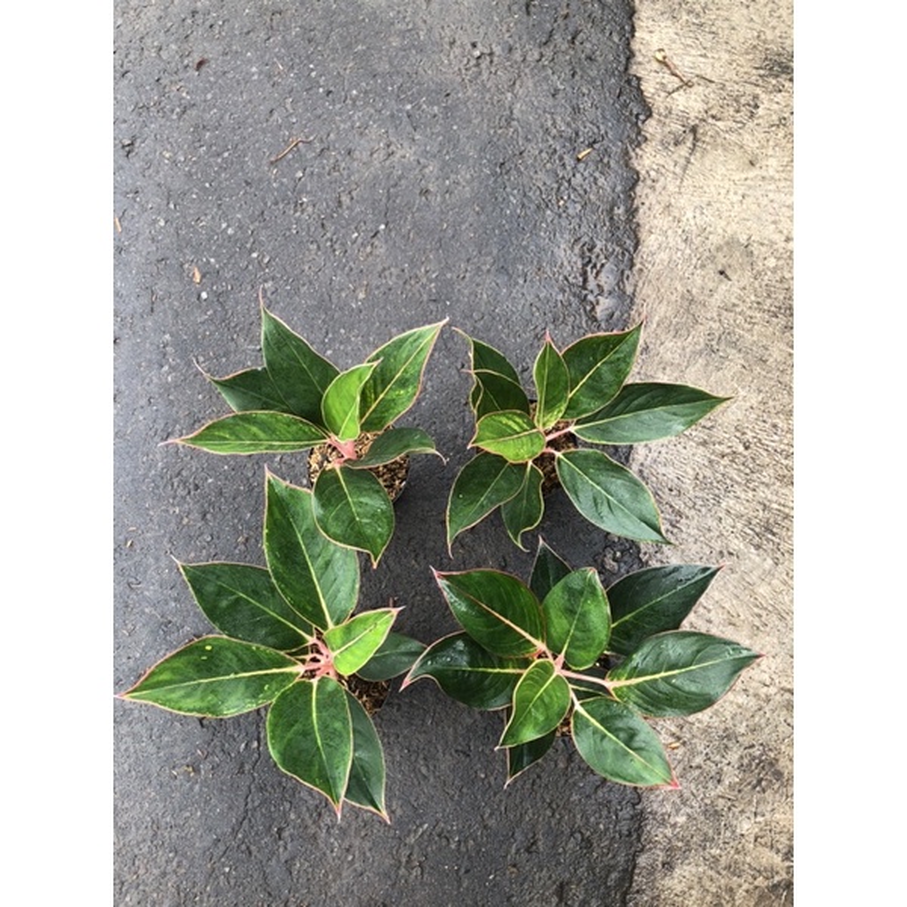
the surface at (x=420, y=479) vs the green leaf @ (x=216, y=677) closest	green leaf @ (x=216, y=677)
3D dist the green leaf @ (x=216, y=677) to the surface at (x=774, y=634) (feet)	2.0
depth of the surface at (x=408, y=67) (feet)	4.9
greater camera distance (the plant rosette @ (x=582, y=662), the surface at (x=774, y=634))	surface at (x=774, y=634)
